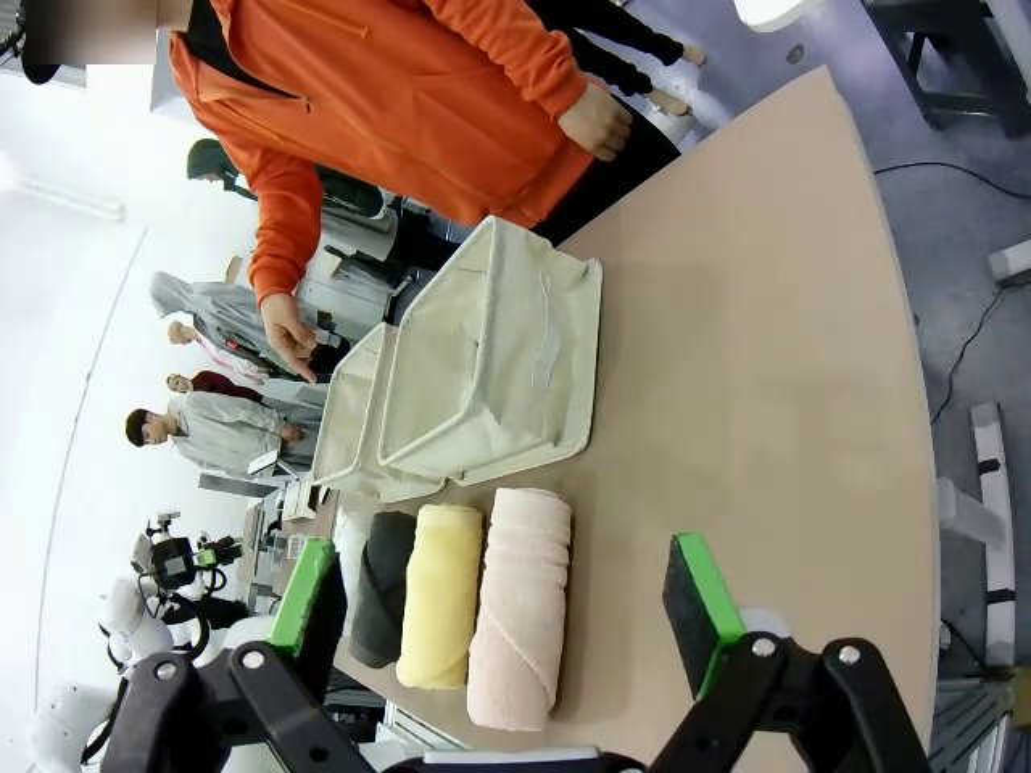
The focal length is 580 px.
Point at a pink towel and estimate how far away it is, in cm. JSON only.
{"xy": [517, 643], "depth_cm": 46.2}
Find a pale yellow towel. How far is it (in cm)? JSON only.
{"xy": [448, 530], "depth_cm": 63.9}
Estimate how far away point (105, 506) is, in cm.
400.6
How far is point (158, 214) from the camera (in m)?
4.344
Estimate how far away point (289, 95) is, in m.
0.631
